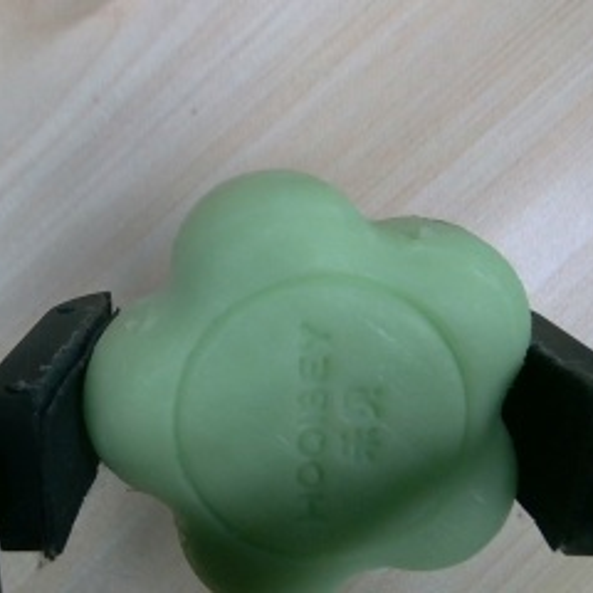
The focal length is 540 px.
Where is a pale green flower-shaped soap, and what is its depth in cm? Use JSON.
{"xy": [300, 379], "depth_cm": 6.8}
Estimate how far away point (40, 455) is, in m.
0.07
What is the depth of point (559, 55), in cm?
14.8
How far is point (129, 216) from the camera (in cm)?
13.9
